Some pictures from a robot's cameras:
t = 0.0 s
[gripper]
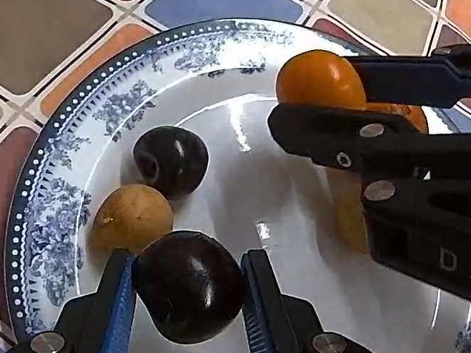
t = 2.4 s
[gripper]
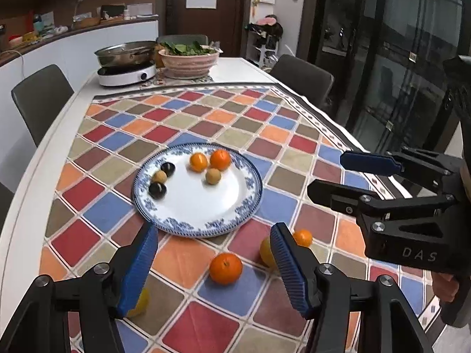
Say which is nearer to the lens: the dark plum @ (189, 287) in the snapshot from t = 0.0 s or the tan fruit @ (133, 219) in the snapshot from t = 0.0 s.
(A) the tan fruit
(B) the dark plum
B

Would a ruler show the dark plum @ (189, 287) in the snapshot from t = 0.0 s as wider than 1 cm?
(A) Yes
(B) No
A

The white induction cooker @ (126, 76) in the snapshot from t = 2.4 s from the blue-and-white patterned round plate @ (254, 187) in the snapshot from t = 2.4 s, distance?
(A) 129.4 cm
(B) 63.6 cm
B

